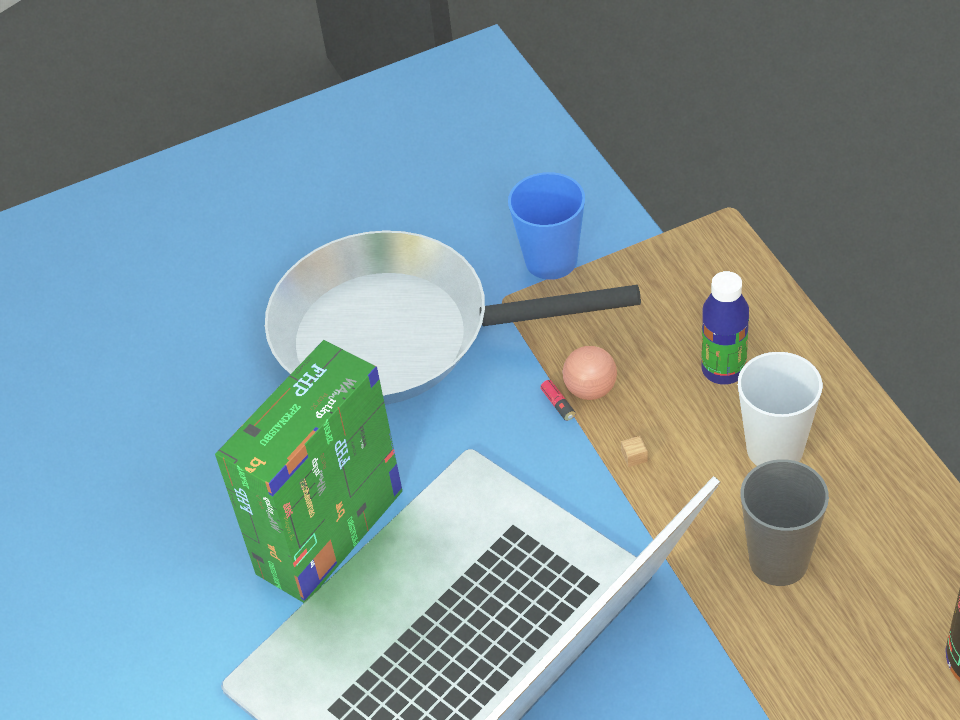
the battery at (x=558, y=400) distance from lens (metres) = 1.8
depth reading for the cup at (x=544, y=208) (metres) = 1.9
the bottle at (x=725, y=330) depth (metres) = 1.7
camera depth of pixel (x=877, y=241) (metres) = 3.1
